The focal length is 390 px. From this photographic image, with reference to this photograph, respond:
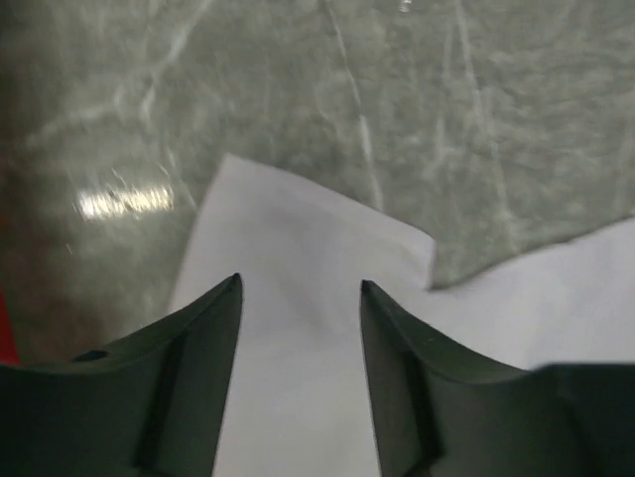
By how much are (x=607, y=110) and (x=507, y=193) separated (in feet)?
0.417

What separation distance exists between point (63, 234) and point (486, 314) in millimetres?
311

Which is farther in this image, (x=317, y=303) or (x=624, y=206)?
(x=624, y=206)

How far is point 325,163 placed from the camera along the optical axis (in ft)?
0.877

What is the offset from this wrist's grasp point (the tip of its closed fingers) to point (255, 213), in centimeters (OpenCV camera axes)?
(-3.4, -3.6, 10.7)

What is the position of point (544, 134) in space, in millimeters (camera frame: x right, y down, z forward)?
(189, -88, 319)

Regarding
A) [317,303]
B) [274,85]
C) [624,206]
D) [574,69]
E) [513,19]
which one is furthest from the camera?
[624,206]

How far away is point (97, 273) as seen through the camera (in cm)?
23.3

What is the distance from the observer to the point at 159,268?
243 millimetres

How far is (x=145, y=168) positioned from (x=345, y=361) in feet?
0.624

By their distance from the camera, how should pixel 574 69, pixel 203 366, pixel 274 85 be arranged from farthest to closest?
pixel 574 69 > pixel 274 85 > pixel 203 366

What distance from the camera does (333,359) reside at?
11.20 inches

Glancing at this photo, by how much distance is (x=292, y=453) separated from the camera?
0.283m

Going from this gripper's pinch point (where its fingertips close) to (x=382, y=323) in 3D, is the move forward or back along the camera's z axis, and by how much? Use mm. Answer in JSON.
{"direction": "back", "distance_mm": 50}

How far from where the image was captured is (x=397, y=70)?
0.275 m

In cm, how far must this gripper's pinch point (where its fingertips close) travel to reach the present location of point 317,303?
13.0

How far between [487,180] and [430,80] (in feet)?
0.296

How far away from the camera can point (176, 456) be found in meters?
0.081

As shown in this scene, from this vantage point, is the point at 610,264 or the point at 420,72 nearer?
the point at 420,72

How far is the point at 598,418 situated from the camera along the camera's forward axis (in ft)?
0.100

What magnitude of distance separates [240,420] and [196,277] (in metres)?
0.106

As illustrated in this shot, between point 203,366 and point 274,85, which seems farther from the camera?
point 274,85

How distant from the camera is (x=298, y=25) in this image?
0.826 feet

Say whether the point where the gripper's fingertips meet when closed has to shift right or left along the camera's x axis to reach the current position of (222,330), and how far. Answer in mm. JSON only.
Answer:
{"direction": "left", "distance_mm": 22}

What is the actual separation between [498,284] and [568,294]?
0.260 feet

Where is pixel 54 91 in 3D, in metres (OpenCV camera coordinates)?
(-0.148, -0.084, 0.216)

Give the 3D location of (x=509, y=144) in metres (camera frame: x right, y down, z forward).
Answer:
(0.156, -0.077, 0.310)
